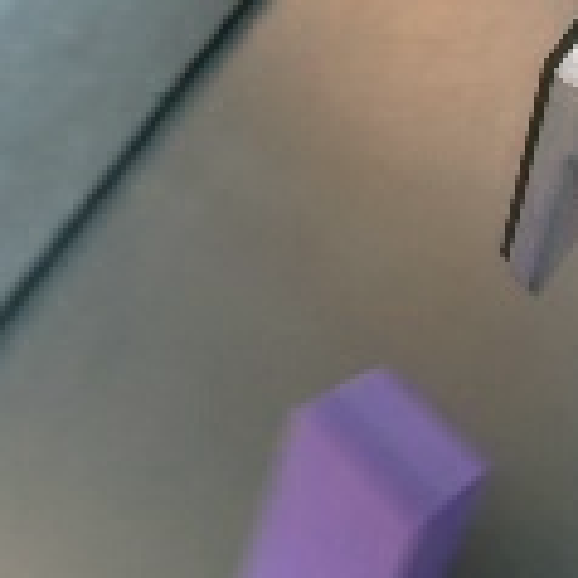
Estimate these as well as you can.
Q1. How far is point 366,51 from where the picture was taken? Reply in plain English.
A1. Somewhere near 298 mm.

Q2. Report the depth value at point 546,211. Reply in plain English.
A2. It's roughly 117 mm from the lens.

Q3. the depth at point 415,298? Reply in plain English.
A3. Point 415,298 sits about 256 mm away.

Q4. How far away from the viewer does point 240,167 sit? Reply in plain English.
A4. 294 mm from the camera.

